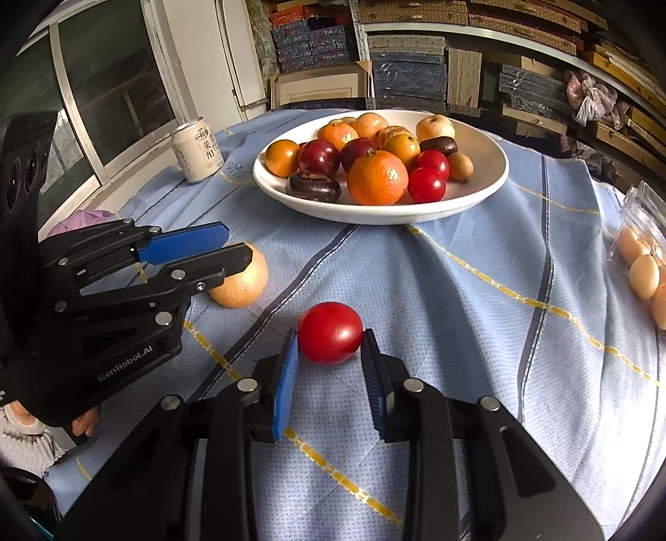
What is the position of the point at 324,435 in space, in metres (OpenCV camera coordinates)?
(-0.002, 0.078, 0.105)

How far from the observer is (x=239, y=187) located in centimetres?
28.3

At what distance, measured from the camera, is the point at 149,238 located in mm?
126

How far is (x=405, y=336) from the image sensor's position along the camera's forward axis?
0.13 meters

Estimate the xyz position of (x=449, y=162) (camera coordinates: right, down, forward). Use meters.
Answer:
(0.109, -0.100, 0.197)

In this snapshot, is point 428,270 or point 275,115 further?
point 275,115

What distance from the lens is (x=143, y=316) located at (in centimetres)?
8.0

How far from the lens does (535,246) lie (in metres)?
0.15

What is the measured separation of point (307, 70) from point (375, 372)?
160.0 centimetres

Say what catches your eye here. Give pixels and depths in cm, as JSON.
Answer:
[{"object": "small red round tomato", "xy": [331, 333], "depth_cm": 11.3}]

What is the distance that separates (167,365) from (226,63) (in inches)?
63.99

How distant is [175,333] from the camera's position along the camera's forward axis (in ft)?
0.26

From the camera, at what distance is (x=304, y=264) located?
0.590 feet

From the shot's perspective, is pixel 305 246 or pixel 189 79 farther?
pixel 189 79

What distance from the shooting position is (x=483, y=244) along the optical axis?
0.17 meters

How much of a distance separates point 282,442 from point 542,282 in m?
0.19

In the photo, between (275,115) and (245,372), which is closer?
(245,372)

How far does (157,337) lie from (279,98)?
5.489 ft
